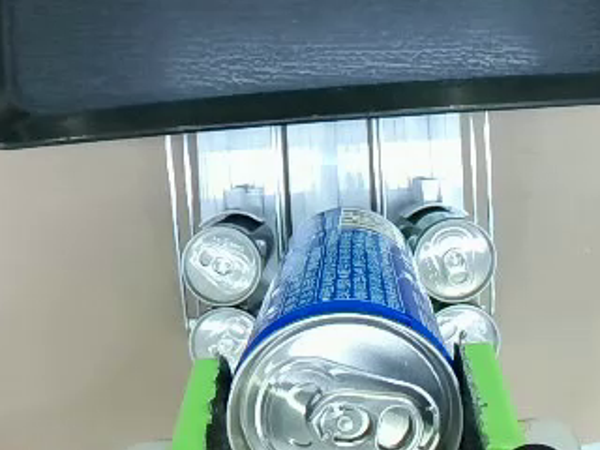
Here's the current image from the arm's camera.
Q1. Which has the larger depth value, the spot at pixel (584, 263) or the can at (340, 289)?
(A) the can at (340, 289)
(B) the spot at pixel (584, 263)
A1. B

